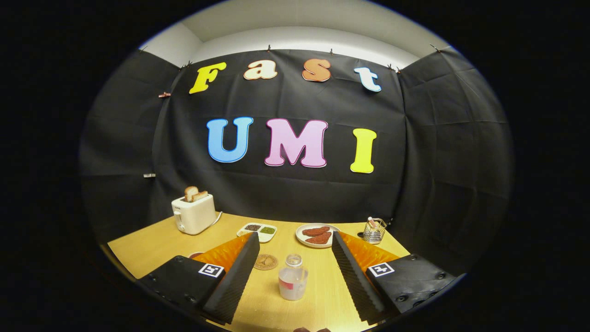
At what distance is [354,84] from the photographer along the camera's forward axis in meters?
0.803

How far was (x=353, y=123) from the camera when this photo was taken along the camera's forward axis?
0.819 metres

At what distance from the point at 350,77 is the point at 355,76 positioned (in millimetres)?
43

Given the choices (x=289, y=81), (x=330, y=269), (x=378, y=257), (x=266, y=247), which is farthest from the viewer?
(x=289, y=81)

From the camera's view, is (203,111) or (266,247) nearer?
(266,247)

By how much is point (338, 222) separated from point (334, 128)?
63.8 centimetres

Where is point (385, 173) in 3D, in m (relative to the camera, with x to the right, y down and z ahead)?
(0.543, 0.012, 0.838)

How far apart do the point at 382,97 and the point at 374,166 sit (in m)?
0.563

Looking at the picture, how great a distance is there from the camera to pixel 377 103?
811 millimetres

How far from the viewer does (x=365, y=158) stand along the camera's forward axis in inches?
32.74

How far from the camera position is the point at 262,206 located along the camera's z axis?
84.7cm

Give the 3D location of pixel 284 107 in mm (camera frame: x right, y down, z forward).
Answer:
(-86, -432, 809)

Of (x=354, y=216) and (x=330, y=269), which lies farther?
(x=354, y=216)

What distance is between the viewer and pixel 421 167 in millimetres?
710

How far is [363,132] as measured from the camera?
822 millimetres

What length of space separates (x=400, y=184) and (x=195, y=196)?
46.06 inches

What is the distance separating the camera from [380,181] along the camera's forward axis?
0.842m
